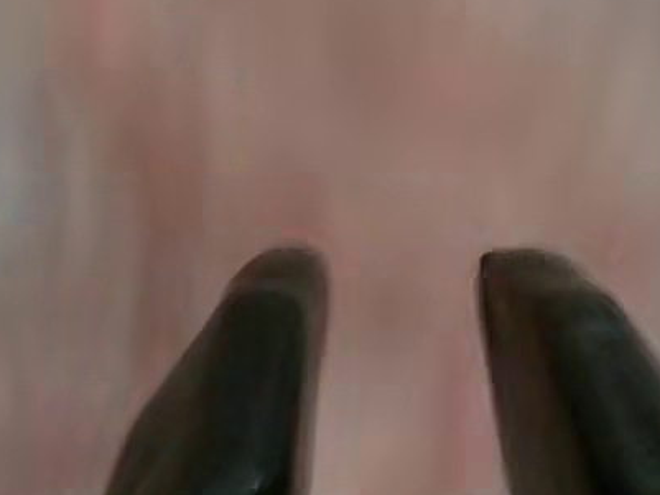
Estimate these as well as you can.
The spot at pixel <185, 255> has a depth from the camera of 0.21 meters.
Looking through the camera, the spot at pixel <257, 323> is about 0.07 meters away.
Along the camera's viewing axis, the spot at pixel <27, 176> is 0.18 meters out.
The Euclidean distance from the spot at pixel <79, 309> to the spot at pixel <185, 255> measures 0.05 meters.
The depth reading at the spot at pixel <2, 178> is 0.18 meters.
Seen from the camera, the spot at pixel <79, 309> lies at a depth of 0.23 meters.
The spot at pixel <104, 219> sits 0.20 meters from the camera.
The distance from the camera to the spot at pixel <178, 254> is 0.21 meters.
